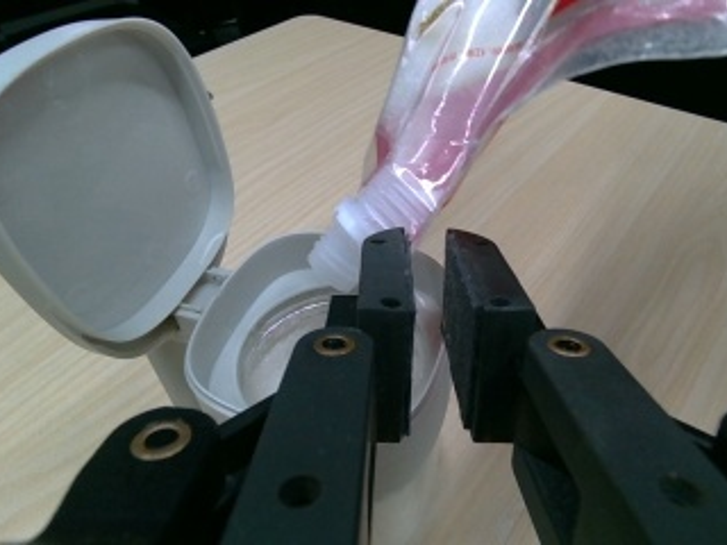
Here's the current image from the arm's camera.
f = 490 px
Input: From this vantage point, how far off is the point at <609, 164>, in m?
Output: 0.370 meters
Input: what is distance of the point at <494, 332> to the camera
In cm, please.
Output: 8.0 centimeters
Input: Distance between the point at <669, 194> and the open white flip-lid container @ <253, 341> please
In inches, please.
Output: 12.6 inches
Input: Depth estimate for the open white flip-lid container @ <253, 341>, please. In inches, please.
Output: 6.7 inches
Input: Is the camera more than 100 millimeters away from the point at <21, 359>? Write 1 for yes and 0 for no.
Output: 1
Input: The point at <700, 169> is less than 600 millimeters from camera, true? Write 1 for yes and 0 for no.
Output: 1
